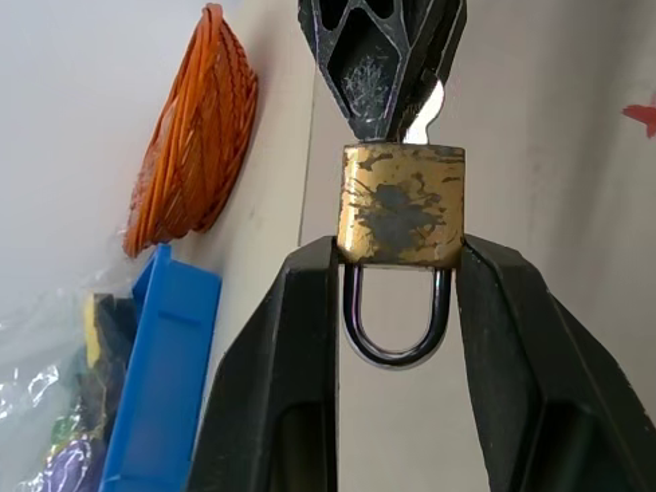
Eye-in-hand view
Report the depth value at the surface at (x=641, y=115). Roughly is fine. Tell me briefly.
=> Approximately 12cm.
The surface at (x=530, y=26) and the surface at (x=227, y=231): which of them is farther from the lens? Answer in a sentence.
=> The surface at (x=227, y=231) is the farther one.
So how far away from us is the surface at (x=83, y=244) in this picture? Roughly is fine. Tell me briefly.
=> Around 60cm.
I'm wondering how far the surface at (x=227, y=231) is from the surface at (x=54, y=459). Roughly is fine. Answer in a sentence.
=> I get 22cm.
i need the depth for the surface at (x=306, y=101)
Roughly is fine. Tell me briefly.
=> 36cm.
